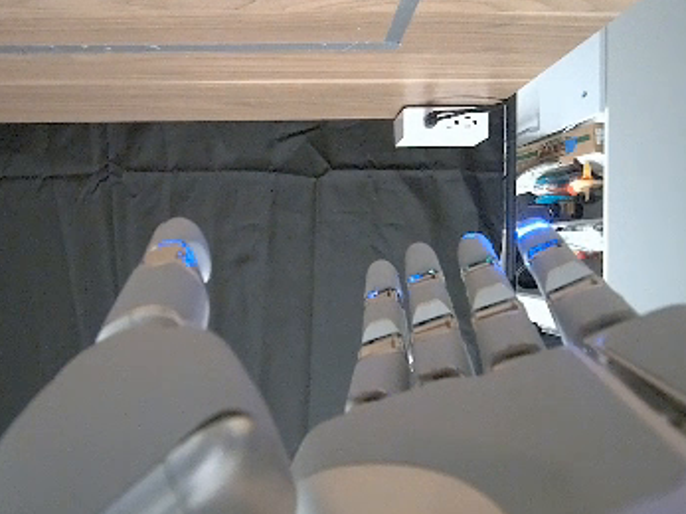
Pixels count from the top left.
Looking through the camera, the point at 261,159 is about 844 millimeters away.
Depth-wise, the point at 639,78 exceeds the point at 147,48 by 1143 millimeters.
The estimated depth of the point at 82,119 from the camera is 694 millimeters.
